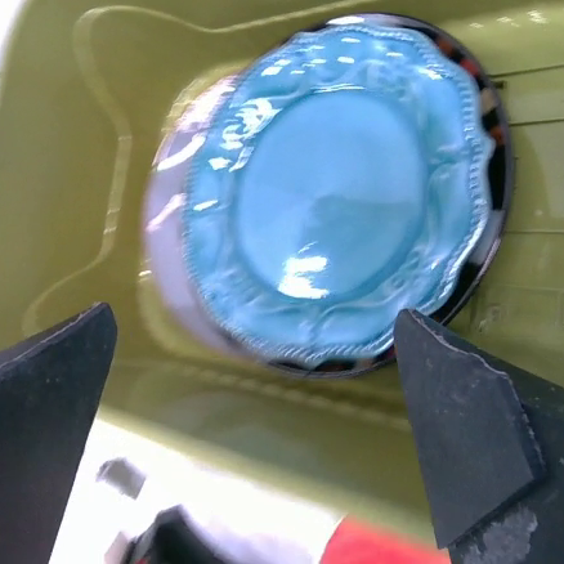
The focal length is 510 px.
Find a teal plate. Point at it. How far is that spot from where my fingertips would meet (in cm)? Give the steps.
Where the fingertips would meet: pixel (253, 318), depth ≈ 14.9 cm
Teal plate: pixel (335, 213), depth ≈ 29.2 cm
Forward = object depth - fingertip depth = 29.2 - 14.9 = 14.3 cm
Right of the fingertips ≈ 4.1 cm
Down from the fingertips ≈ -4.5 cm
Total distance = √(forward² + right² + down²) = √(14.3² + 4.1² + (-4.5)²) = 15.5 cm
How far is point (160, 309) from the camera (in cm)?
41.2
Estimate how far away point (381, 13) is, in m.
0.29
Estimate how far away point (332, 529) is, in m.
0.33
